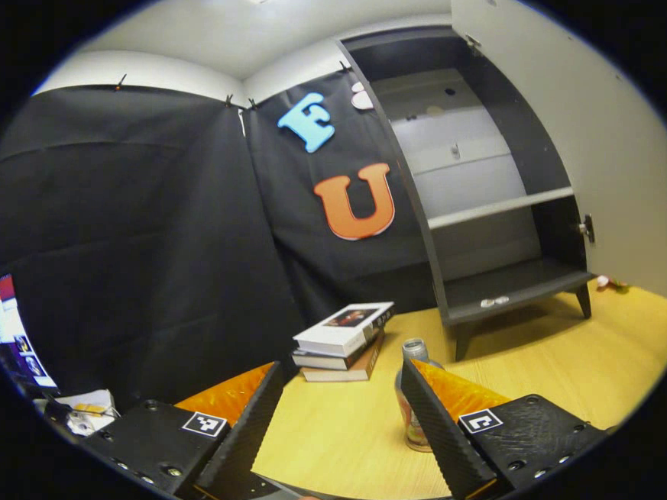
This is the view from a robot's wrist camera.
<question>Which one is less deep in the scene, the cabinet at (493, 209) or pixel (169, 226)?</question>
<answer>cabinet at (493, 209)</answer>
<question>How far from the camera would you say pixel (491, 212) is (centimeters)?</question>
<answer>34.1</answer>
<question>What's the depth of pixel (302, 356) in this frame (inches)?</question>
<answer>19.9</answer>
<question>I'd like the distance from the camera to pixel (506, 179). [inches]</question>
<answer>21.1</answer>
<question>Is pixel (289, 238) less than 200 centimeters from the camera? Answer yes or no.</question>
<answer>yes</answer>
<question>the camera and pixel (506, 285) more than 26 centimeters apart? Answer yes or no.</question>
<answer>yes</answer>
